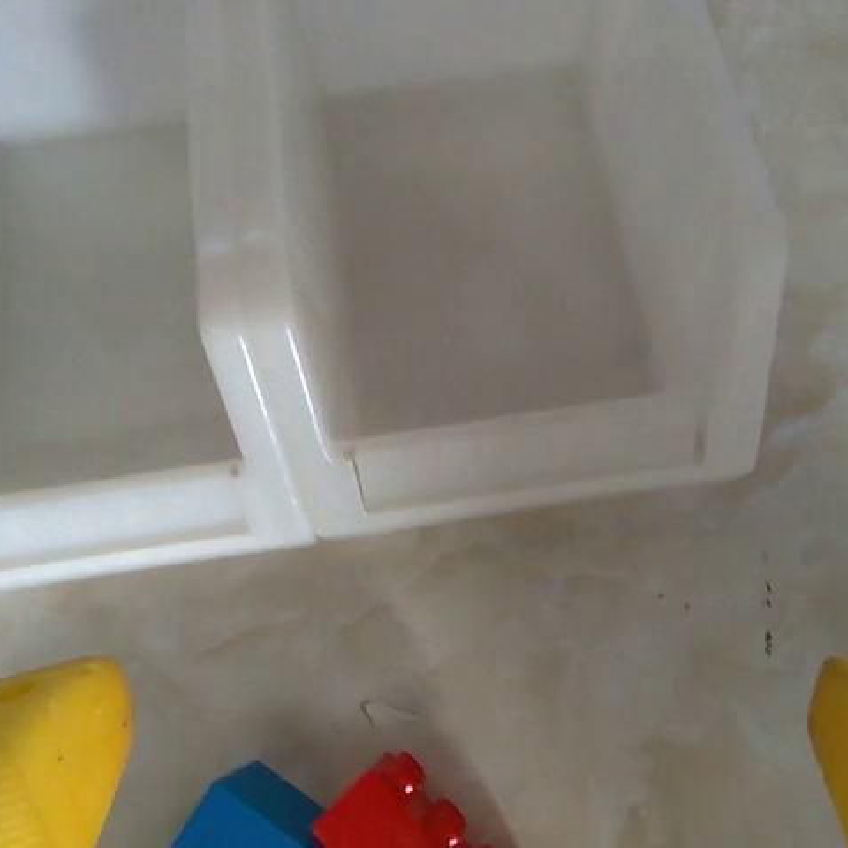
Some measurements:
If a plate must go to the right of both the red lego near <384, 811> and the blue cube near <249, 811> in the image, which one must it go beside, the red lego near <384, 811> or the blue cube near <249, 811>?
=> the red lego
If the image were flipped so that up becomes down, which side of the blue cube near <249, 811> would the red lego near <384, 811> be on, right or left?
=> right
